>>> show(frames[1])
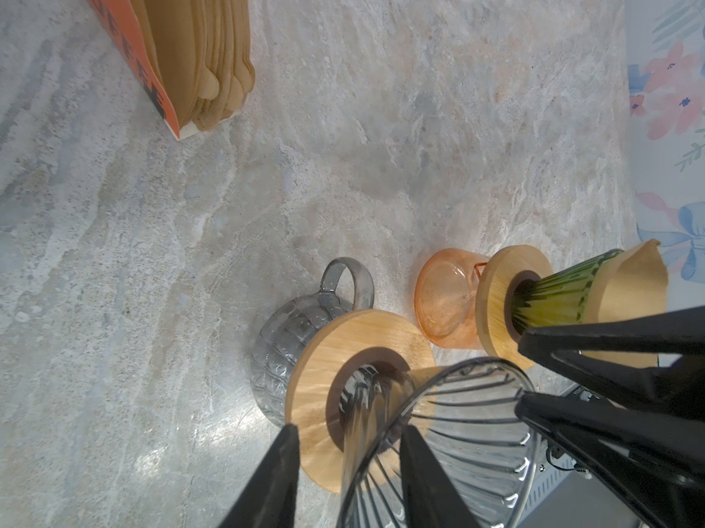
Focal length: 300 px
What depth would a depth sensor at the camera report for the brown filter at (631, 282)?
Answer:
19.2 centimeters
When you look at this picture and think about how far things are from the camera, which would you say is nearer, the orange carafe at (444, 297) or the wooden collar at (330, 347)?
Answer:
the wooden collar
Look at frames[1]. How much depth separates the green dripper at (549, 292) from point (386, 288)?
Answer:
9.5 centimeters
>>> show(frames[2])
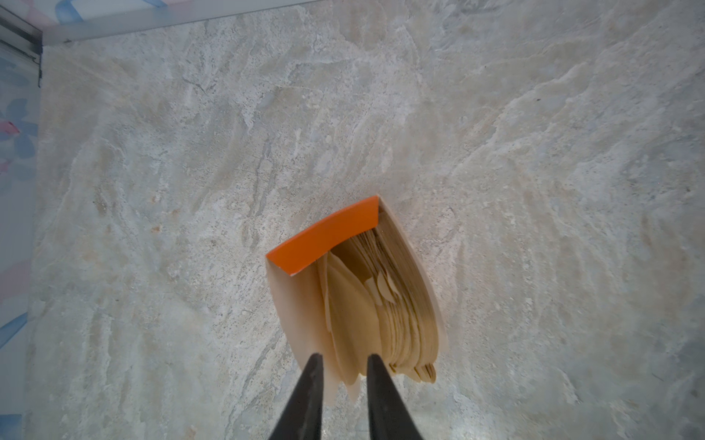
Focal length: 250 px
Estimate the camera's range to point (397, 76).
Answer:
22.1 centimeters
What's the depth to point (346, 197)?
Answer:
22.1 centimeters
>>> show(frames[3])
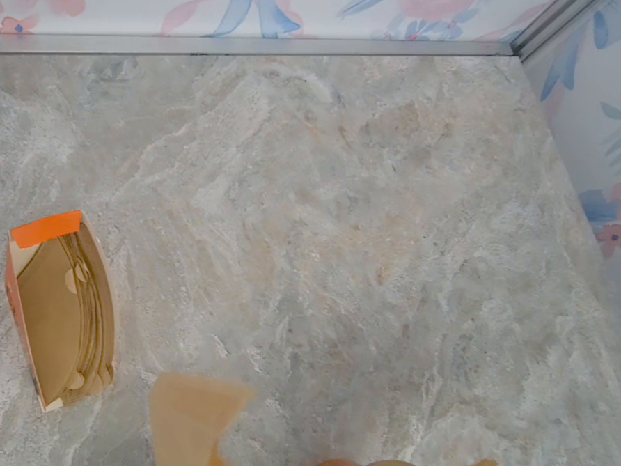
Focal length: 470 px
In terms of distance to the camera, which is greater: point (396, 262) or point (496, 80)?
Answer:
point (496, 80)
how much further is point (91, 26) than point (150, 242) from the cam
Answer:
7.0 centimeters
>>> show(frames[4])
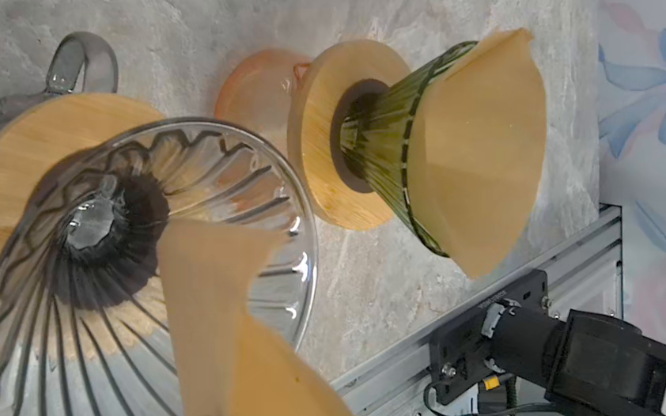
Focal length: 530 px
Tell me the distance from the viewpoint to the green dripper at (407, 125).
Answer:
23.5 centimeters
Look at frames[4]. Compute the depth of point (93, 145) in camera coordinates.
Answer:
19.0 centimeters
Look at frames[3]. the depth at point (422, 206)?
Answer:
65.5 centimeters
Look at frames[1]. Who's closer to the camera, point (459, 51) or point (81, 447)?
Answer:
point (81, 447)
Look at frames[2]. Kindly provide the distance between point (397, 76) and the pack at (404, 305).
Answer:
19.1 centimeters
